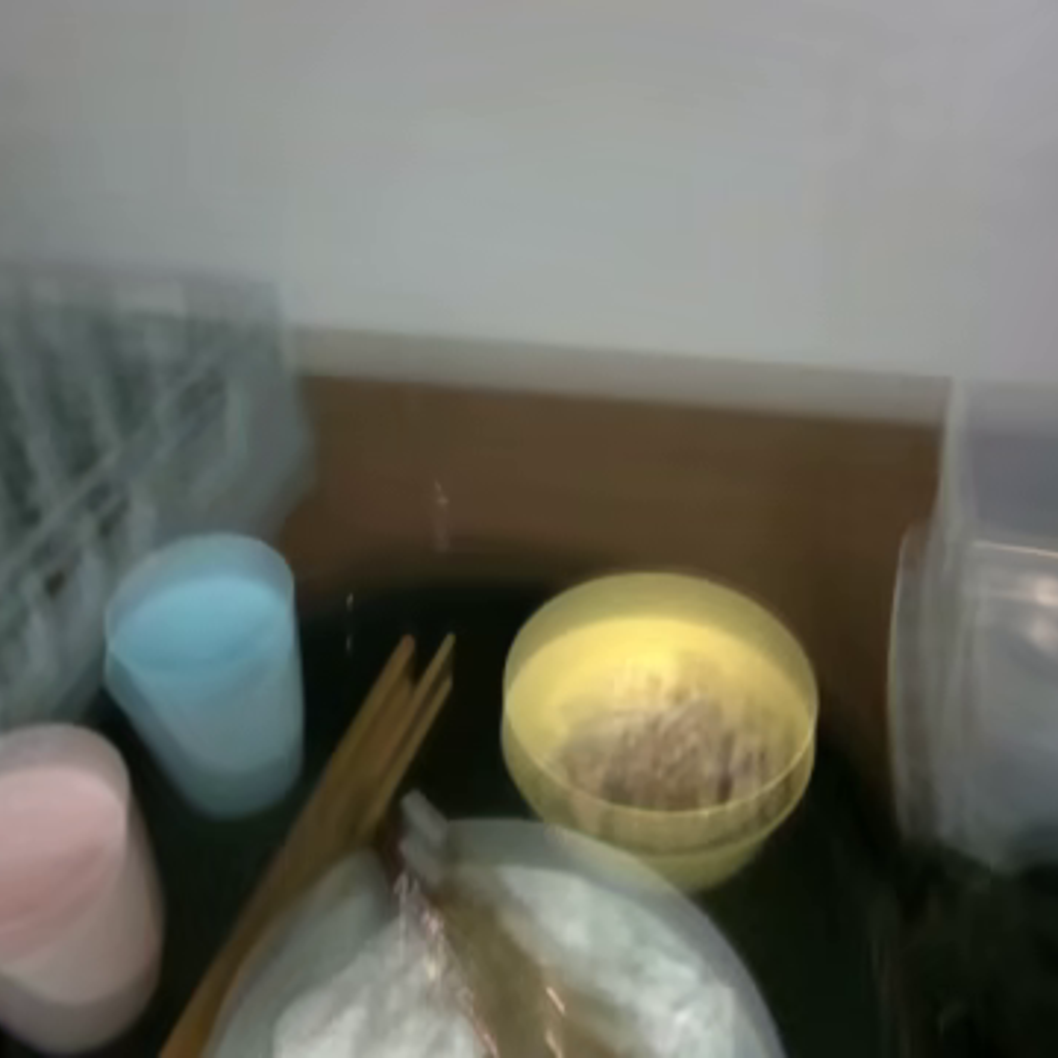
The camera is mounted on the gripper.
the yellow bowl at <639, 621> est. width ... 12.4 centimetres.
grip width for the light blue cup at <201, 612> ... 7.4 centimetres.
length estimate for the light blue cup at <201, 612> ... 11.8 centimetres.
